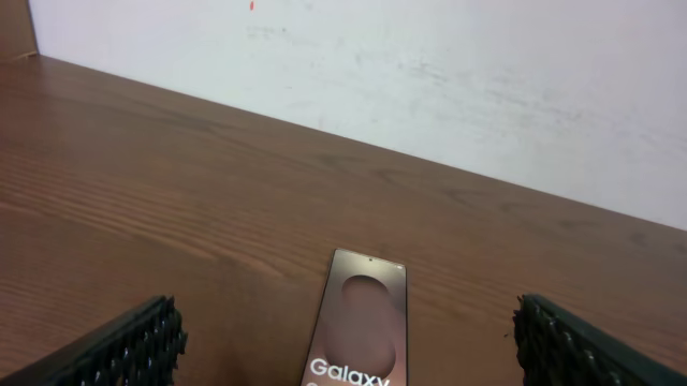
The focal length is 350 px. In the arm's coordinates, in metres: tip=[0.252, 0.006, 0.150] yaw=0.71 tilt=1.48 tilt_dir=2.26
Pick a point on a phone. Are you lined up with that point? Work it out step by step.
Phone: pixel (359, 343)
Spot straight below the gripper: below the image
Gap right in the image ≈ 0.052 m
Gap up in the image ≈ 0.105 m
Image right, in the arm's axes = (cos(yaw), sin(yaw)) = (cos(0.71), sin(0.71)) = (0.758, 0.652)
Image up, in the arm's axes = (-sin(yaw), cos(yaw)) = (-0.652, 0.758)
Move = gap right · image right + gap up · image up = 0.052 · (0.758, 0.652) + 0.105 · (-0.652, 0.758) = (-0.029, 0.113) m
Goal = tip + move = (0.252, 0.006) + (-0.029, 0.113) = (0.223, 0.119) m
Distance to move = √((-0.029)² + 0.113²) = 0.117 m
Lined up (within 0.02 m)? 0.117 ≥ 0.02, so no
